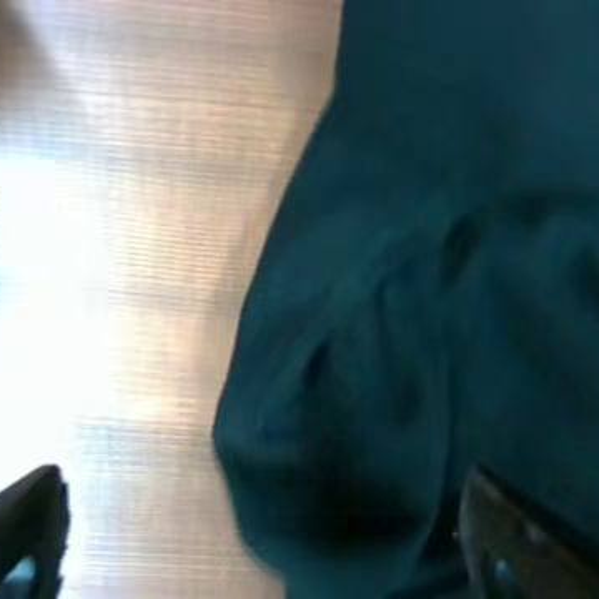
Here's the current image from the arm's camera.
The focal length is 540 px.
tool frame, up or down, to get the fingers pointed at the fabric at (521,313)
down
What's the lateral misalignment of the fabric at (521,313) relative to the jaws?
10.8 cm to the right
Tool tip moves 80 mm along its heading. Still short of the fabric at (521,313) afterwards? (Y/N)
Y
